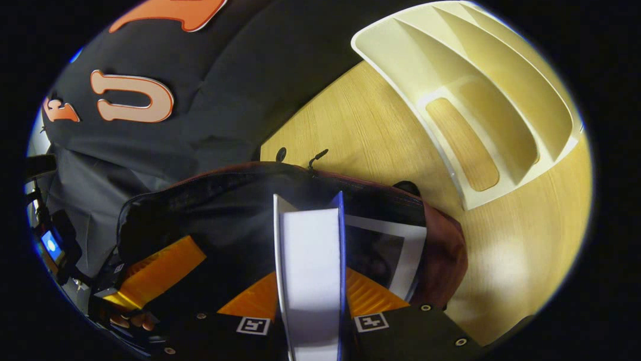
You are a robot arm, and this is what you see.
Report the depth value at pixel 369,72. 39.5 cm
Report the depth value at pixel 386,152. 32.6 cm
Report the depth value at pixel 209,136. 58.5 cm
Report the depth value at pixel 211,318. 5.6 cm
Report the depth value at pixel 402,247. 22.8 cm
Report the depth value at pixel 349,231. 29.2 cm
